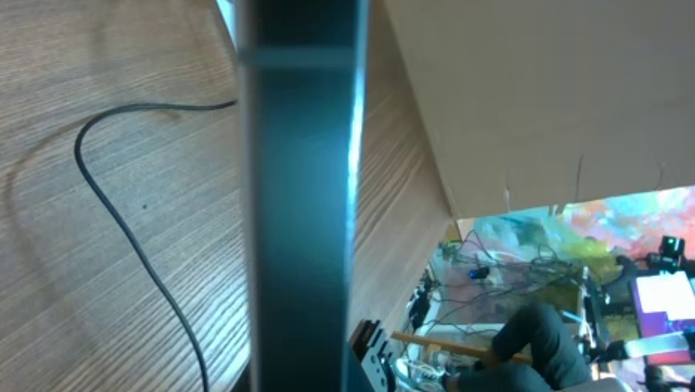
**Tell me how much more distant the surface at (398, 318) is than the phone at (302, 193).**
66 centimetres

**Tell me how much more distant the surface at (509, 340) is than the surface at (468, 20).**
95 centimetres

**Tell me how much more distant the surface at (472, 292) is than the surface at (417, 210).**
170 centimetres

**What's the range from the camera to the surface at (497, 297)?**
247 centimetres

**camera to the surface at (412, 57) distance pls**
84 centimetres

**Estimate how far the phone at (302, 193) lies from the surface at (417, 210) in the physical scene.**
78 centimetres

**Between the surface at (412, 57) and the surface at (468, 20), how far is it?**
11 centimetres

